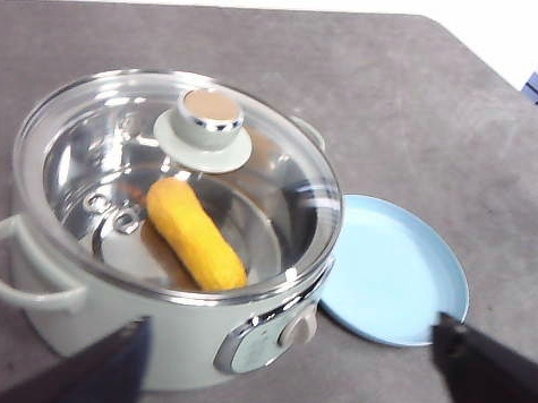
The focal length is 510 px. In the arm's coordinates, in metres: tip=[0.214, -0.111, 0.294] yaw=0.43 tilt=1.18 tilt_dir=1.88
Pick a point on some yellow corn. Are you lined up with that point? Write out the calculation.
Yellow corn: at (196, 234)
Going straight down, the gripper lands: below the image
Gap right in the image ≈ -0.023 m
Gap up in the image ≈ 0.216 m
Image right, in the arm's axes = (cos(yaw), sin(yaw)) = (cos(0.43), sin(0.43)) = (0.909, 0.417)
Image up, in the arm's axes = (-sin(yaw), cos(yaw)) = (-0.417, 0.909)
Move = gap right * image right + gap up * image up = -0.023 * (0.909, 0.417) + 0.216 * (-0.417, 0.909) = (-0.111, 0.187) m
Goal = tip + move = (0.214, -0.111) + (-0.111, 0.187) = (0.103, 0.076) m
Distance to move = sqrt((-0.111)^2 + 0.187^2) = 0.217 m
Lined up (within 0.02 m)? 0.217 >= 0.02, so no
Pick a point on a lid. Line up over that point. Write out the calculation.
Lid: at (178, 181)
Going straight down, the gripper lands: below the image
Gap right in the image ≈ -0.047 m
Gap up in the image ≈ 0.276 m
Image right, in the arm's axes = (cos(yaw), sin(yaw)) = (cos(0.43), sin(0.43)) = (0.909, 0.417)
Image up, in the arm's axes = (-sin(yaw), cos(yaw)) = (-0.417, 0.909)
Move = gap right * image right + gap up * image up = -0.047 * (0.909, 0.417) + 0.276 * (-0.417, 0.909) = (-0.158, 0.231) m
Goal = tip + move = (0.214, -0.111) + (-0.158, 0.231) = (0.056, 0.120) m
Distance to move = sqrt((-0.158)^2 + 0.231^2) = 0.280 m
Lined up already (within 0.02 m)? 0.280 >= 0.02, so no
